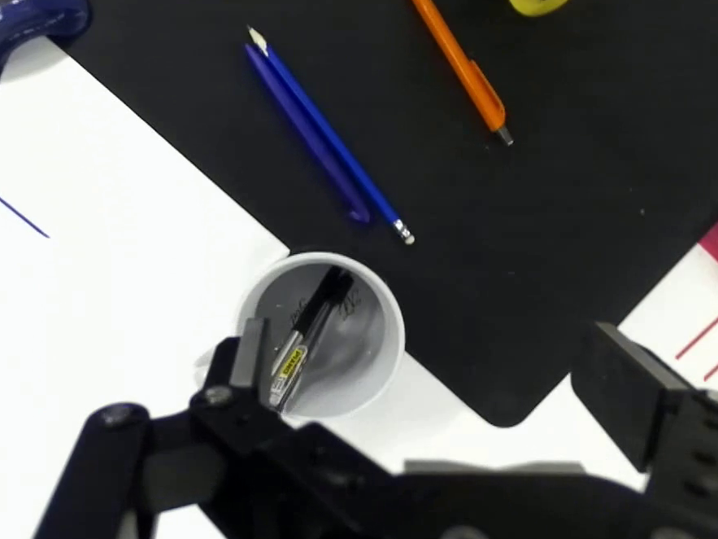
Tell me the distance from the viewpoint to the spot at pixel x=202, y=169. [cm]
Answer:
Estimated at 36.4 cm.
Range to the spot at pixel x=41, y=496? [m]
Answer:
Looks like 0.379 m.
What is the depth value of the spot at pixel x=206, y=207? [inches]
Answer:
Its depth is about 14.5 in.
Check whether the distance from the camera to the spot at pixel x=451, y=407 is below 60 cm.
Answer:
Yes.
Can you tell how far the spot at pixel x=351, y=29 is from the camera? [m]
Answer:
0.363 m.
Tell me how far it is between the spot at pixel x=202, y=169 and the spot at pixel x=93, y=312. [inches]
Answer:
My estimate is 4.9 in.
